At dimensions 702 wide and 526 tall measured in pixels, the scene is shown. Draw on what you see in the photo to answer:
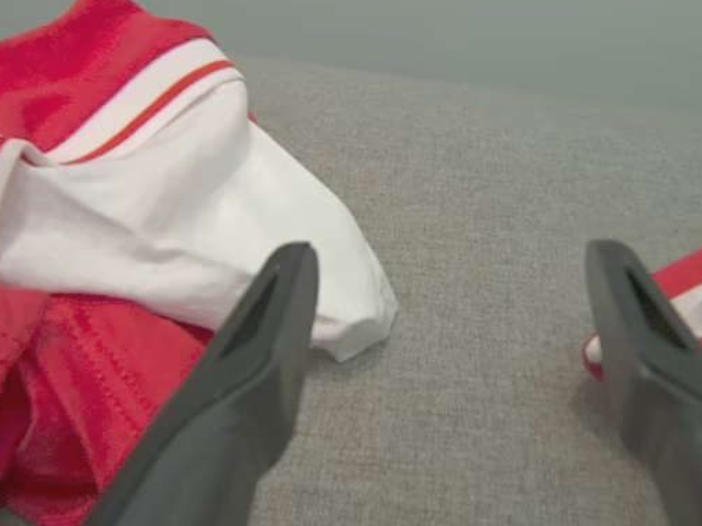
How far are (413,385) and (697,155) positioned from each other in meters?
0.219

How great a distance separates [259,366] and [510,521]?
0.377 ft

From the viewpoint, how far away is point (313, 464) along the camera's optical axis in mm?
184

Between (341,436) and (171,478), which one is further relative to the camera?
(341,436)

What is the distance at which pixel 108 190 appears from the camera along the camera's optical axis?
0.180 metres

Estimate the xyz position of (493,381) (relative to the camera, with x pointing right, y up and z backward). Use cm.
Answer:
(4.3, -3.6, -20.3)

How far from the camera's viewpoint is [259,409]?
81 mm

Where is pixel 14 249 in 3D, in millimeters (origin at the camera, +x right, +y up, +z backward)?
(-77, 3, -171)

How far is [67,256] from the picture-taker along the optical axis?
0.569ft

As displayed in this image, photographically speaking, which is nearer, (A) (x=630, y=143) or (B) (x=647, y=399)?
(B) (x=647, y=399)

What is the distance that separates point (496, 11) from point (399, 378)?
0.525m

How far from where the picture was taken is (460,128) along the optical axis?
1.103ft

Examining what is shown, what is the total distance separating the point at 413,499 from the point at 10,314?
0.101 metres

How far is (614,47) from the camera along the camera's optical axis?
632mm

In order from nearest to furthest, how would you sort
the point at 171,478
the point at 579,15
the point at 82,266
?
the point at 171,478, the point at 82,266, the point at 579,15

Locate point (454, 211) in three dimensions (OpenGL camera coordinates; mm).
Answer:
(42, 21, -273)

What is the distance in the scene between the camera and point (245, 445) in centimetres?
7.9

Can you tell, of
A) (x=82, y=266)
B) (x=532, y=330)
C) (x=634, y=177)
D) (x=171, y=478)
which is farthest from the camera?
(x=634, y=177)

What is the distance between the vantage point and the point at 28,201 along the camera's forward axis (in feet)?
0.565

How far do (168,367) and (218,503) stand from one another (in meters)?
0.103

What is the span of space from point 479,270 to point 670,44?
1.684 feet

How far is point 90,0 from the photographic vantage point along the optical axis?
249 mm

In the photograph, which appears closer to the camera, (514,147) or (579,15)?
(514,147)
